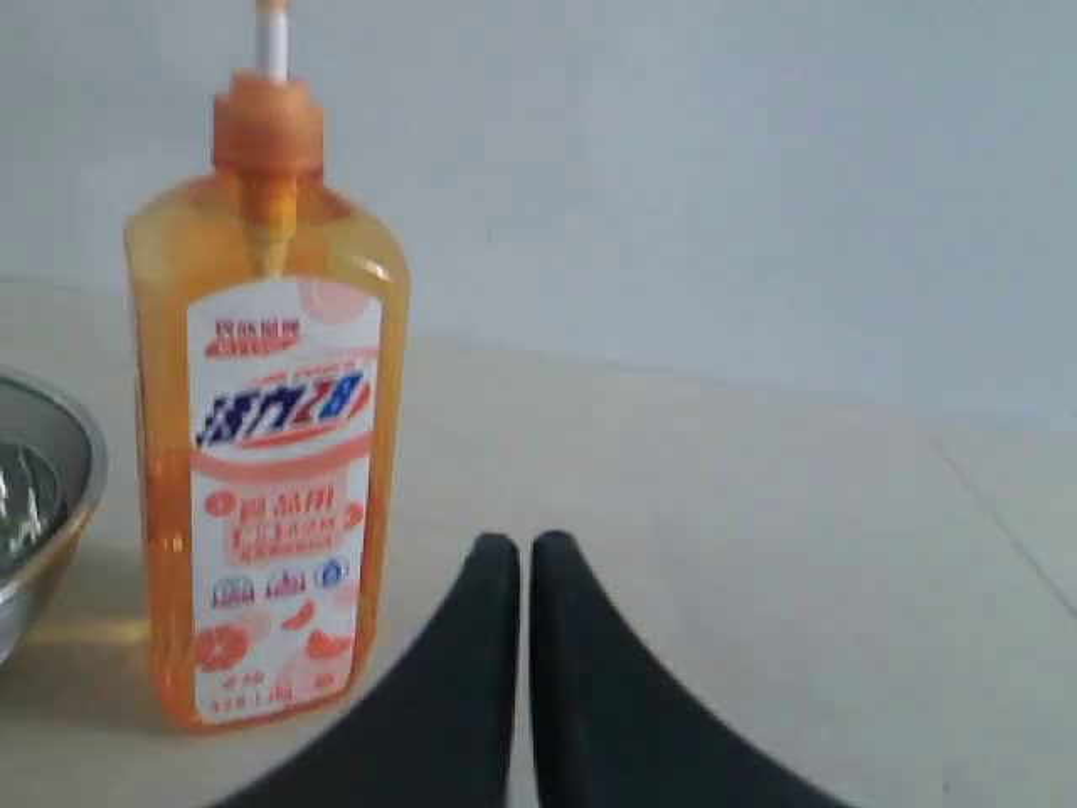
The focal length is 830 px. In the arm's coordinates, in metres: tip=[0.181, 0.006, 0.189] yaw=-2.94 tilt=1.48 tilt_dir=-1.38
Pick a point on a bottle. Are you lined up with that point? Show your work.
Bottle: pixel (271, 470)
Going straight down, the gripper lands: below the picture
Gap right in the picture: about -0.079 m
Gap up in the picture: about 0.157 m
Picture right, in the arm's axes = (cos(yaw), sin(yaw)) = (cos(-2.94), sin(-2.94)) = (-0.980, -0.200)
Picture up, in the arm's axes = (-sin(yaw), cos(yaw)) = (0.200, -0.980)
Move = gap right * picture right + gap up * picture up = -0.079 * (-0.980, -0.200) + 0.157 * (0.200, -0.980) = (0.109, -0.138) m
Goal = tip + move = (0.181, 0.006) + (0.109, -0.138) = (0.290, -0.132) m
Length of the move = sqrt(0.109^2 + (-0.138)^2) = 0.176 m
Lined up (within 0.02 m)? 0.176 >= 0.02, so no
